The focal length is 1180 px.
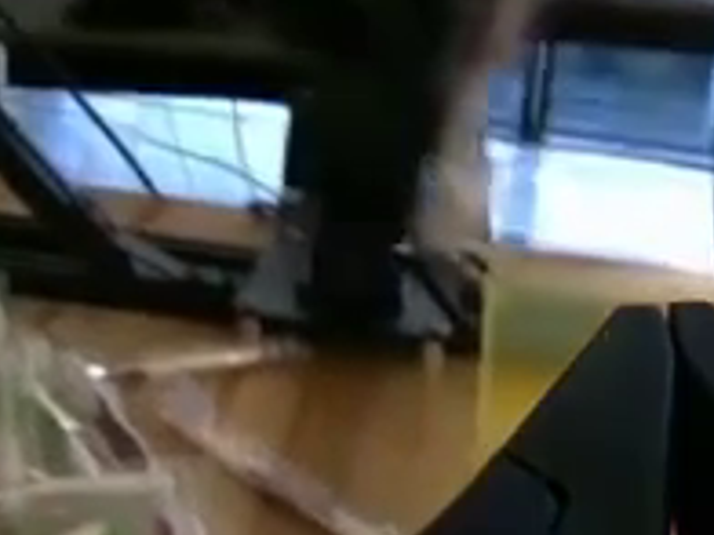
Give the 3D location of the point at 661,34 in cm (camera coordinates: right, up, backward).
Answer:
(30.8, 23.6, -115.1)

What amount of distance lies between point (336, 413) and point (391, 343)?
0.08m

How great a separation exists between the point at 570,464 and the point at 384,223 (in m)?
0.63

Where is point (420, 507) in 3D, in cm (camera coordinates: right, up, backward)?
(3.3, -11.2, -57.4)

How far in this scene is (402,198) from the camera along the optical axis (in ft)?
2.27

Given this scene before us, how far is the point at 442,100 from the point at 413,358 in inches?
14.57

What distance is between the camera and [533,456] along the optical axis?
0.242ft

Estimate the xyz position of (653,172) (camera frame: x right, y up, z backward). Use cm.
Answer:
(93.1, 29.4, -359.4)

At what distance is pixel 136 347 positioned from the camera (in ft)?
2.27

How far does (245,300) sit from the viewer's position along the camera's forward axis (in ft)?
2.33

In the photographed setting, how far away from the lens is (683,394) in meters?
0.08

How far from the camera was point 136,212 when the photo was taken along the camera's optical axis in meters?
0.86

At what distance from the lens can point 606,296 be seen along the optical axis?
682mm

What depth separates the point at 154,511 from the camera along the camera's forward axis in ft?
1.75

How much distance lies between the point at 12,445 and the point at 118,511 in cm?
7.4

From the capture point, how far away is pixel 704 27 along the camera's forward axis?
1145 millimetres
